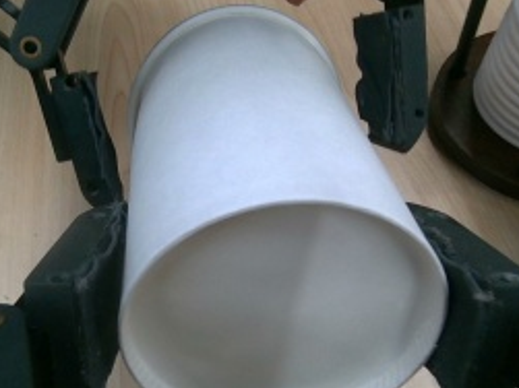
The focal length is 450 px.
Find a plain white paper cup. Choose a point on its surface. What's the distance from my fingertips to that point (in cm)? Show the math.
Where the fingertips would meet: pixel (257, 236), depth ~ 11.2 cm
Plain white paper cup: pixel (282, 310), depth ~ 7.3 cm
Forward = object depth - fingertip depth = 7.3 - 11.2 = -3.9 cm
Right of the fingertips ~ 0.1 cm
Down from the fingertips ~ 1.0 cm
Distance = sqrt(forward**2 + right**2 + down**2) = sqrt((-3.9)**2 + 0.1**2 + 1.0**2) = 4.0 cm
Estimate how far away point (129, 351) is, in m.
0.072
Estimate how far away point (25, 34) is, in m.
0.110
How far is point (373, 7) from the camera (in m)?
0.278
